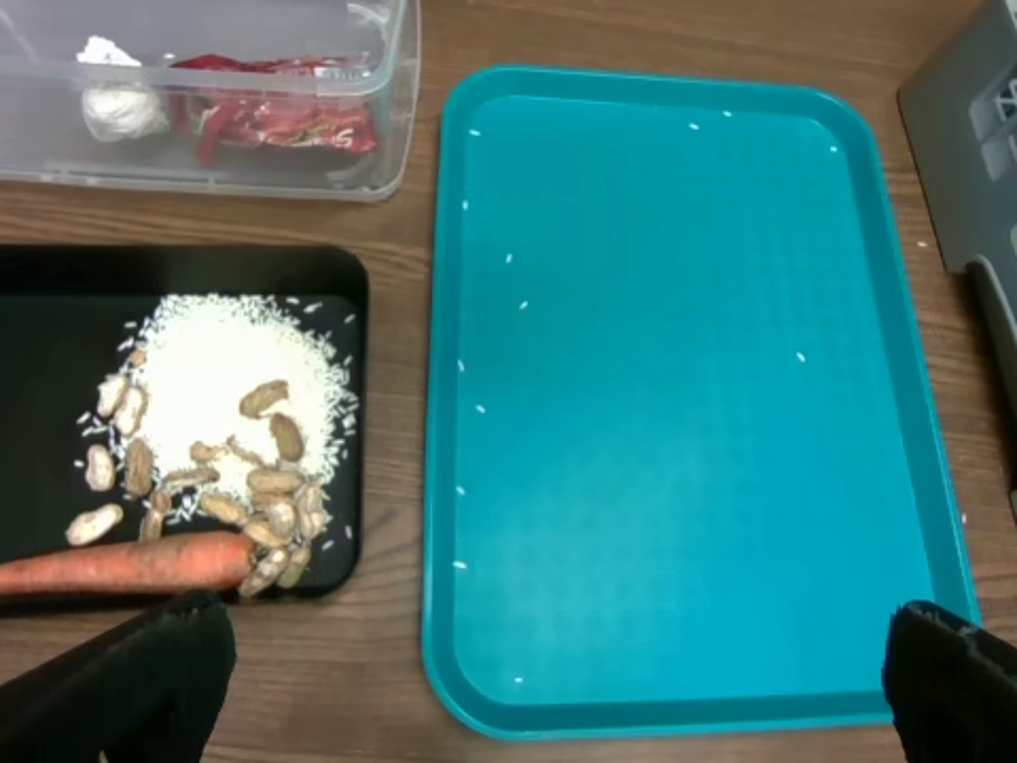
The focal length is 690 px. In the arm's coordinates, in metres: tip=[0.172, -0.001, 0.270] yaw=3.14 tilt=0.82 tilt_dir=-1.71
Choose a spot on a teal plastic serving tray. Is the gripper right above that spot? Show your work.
Teal plastic serving tray: at (693, 518)
Going straight down, the gripper lands at: (480, 637)
Offset right in the image ≈ 0.116 m
Offset up in the image ≈ 0.063 m
Image right, in the arm's axes = (cos(yaw), sin(yaw)) = (cos(3.14), sin(3.14)) = (-1.000, 0.002)
Image up, in the arm's axes = (-sin(yaw), cos(yaw)) = (-0.002, -1.000)
Move = offset right × image right + offset up × image up = 0.116 × (-1.000, 0.002) + 0.063 × (-0.002, -1.000) = (-0.116, -0.063) m
New position = tip + move = (0.172, -0.001) + (-0.116, -0.063) = (0.056, -0.064) m
Distance to move = √((-0.116)² + (-0.063)²) = 0.132 m
Lined up (within 0.02 m)? 0.132 ≥ 0.02, so no
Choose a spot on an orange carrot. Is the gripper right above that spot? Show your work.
Orange carrot: at (200, 560)
Going straight down, the gripper lands at: (480, 637)
Offset right in the image ≈ -0.134 m
Offset up in the image ≈ 0.032 m
Image right, in the arm's axes = (cos(yaw), sin(yaw)) = (cos(3.14), sin(3.14)) = (-1.000, 0.002)
Image up, in the arm's axes = (-sin(yaw), cos(yaw)) = (-0.002, -1.000)
Move = offset right × image right + offset up × image up = -0.134 × (-1.000, 0.002) + 0.032 × (-0.002, -1.000) = (0.134, -0.032) m
New position = tip + move = (0.172, -0.001) + (0.134, -0.032) = (0.306, -0.033) m
Distance to move = √(0.134² + (-0.032)²) = 0.138 m
Lined up (within 0.02 m)? 0.138 ≥ 0.02, so no
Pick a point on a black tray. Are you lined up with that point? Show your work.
Black tray: at (5, 314)
Going straight down, the gripper lands at: (480, 637)
Offset right in the image ≈ -0.268 m
Offset up in the image ≈ 0.163 m
Image right, in the arm's axes = (cos(yaw), sin(yaw)) = (cos(3.14), sin(3.14)) = (-1.000, 0.002)
Image up, in the arm's axes = (-sin(yaw), cos(yaw)) = (-0.002, -1.000)
Move = offset right × image right + offset up × image up = -0.268 × (-1.000, 0.002) + 0.163 × (-0.002, -1.000) = (0.268, -0.164) m
New position = tip + move = (0.172, -0.001) + (0.268, -0.164) = (0.440, -0.165) m
Distance to move = √(0.268² + (-0.164)²) = 0.314 m
Lined up (within 0.02 m)? 0.314 ≥ 0.02, so no
